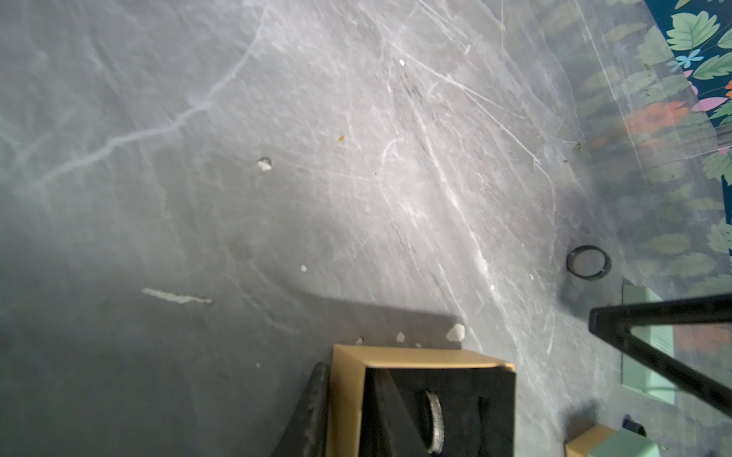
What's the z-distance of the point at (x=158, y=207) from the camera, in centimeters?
8.1 centimeters
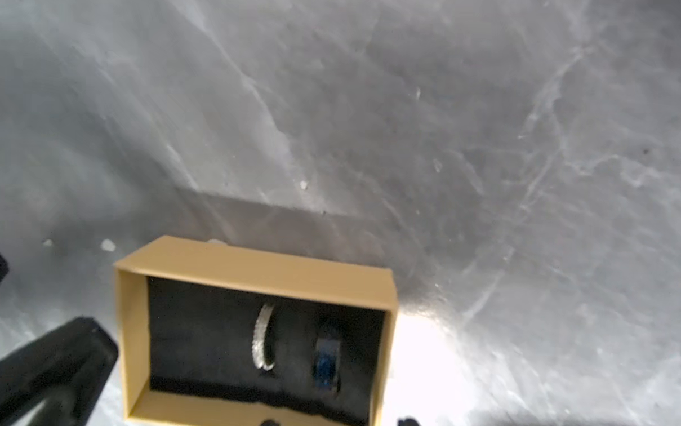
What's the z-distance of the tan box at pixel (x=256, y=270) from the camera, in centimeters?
11.2 centimeters
